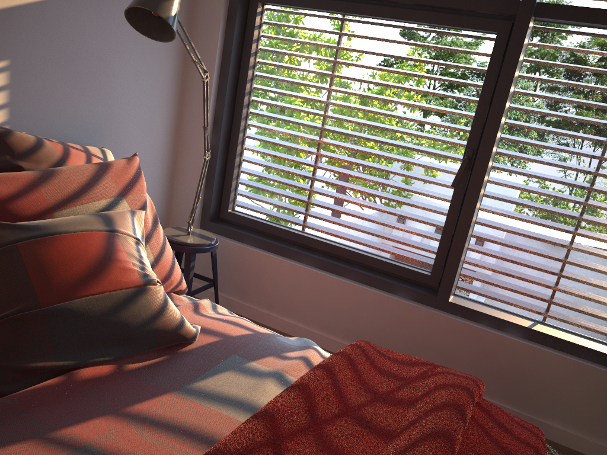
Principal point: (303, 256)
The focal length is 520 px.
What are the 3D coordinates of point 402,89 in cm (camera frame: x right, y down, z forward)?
(49, -84, 263)

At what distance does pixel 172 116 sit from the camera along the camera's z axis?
2.98 metres

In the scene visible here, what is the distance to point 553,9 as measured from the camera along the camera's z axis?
2.22m

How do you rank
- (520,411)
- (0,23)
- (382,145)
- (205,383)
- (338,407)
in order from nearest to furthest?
(338,407)
(205,383)
(0,23)
(520,411)
(382,145)

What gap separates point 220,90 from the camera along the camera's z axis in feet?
9.71

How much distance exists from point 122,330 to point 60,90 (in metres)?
1.39

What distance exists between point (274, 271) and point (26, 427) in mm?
1900

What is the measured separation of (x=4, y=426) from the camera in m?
1.14

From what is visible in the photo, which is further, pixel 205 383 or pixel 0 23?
pixel 0 23

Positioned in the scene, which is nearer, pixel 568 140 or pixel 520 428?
pixel 520 428

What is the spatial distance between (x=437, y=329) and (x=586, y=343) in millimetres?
666

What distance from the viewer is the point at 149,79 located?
2.74 m

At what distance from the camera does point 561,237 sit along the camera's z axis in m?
2.44

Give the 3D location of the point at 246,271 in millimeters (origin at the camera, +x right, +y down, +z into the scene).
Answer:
(-333, 86, 3057)

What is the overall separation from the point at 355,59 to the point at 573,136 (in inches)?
43.8

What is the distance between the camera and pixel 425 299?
2.66 meters

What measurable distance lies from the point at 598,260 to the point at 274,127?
1.79 meters

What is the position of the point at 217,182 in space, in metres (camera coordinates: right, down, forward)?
(-0.51, -0.44, 3.13)

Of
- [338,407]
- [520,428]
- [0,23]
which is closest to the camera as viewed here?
[338,407]

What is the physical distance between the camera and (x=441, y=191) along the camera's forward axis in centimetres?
264

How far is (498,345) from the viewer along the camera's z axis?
249 cm

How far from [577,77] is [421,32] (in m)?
0.74
